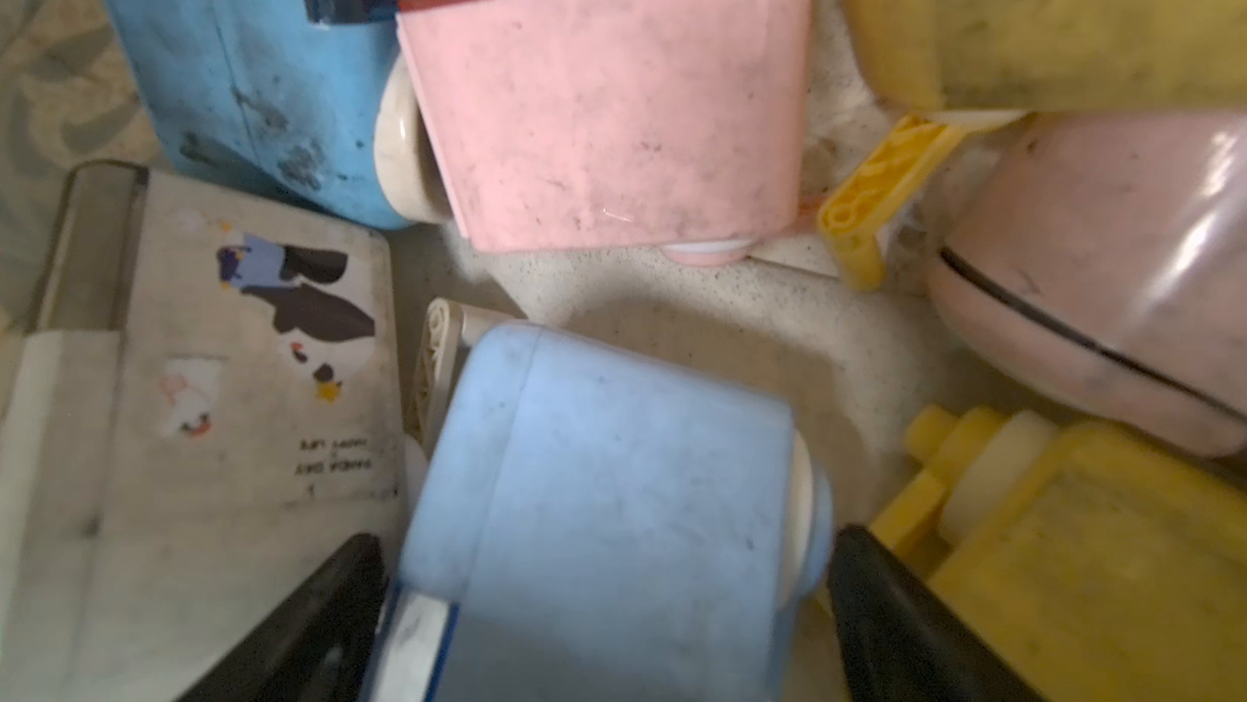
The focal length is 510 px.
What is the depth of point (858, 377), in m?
0.142
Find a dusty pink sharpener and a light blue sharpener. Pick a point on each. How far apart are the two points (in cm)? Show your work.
Dusty pink sharpener: pixel (605, 8), depth ≈ 9.0 cm
Light blue sharpener: pixel (615, 556), depth ≈ 8.5 cm
Difference across the image ≈ 8.7 cm
Depth difference = 9.0 - 8.5 = 0.5 cm
Total distance = √(difference across the image² + depth difference²) = √(8.7² + 0.5²) = 8.7 cm
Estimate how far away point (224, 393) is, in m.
0.095
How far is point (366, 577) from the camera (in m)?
0.090
